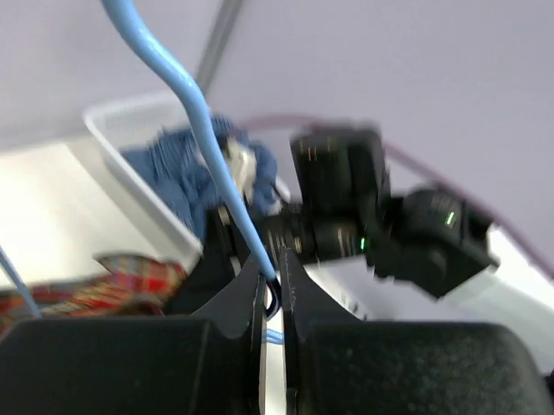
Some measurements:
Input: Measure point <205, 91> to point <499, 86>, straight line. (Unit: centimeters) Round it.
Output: 64 cm.
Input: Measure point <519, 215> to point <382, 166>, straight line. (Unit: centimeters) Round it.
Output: 44 cm.
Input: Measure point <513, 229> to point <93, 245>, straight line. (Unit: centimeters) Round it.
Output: 71 cm.
